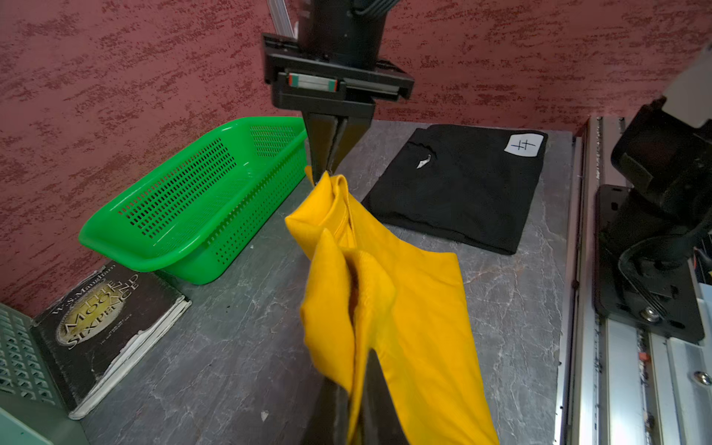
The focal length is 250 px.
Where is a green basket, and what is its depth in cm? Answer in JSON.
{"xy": [185, 200], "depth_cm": 53.1}
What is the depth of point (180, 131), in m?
0.576
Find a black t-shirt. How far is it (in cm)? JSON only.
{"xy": [462, 185], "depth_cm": 40.7}
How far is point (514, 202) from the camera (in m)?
0.361
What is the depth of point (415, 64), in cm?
59.6
